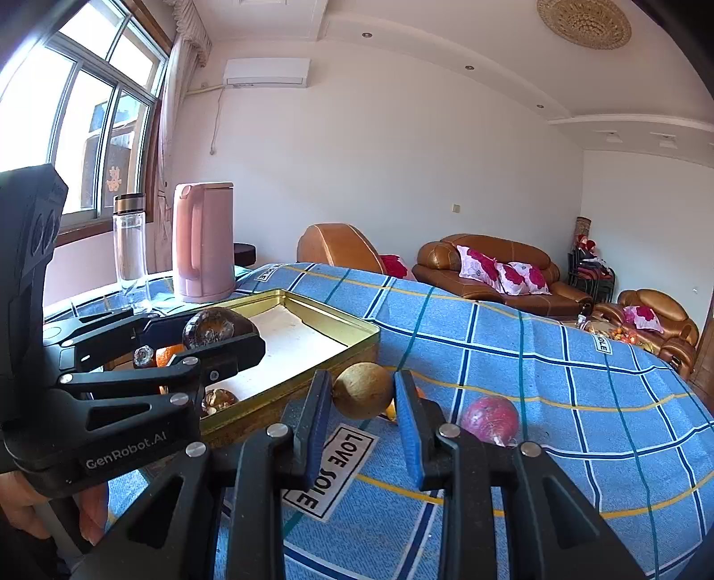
Estimate how far pixel (217, 327) lies from pixel (338, 124) in the physical scene. Report lengths in cm. Digits only.
263
What's the z-distance of pixel (312, 203) from the camera in cm? Digits only.
236
What distance is pixel (337, 203) from the camera at in cm? Digits only.
241
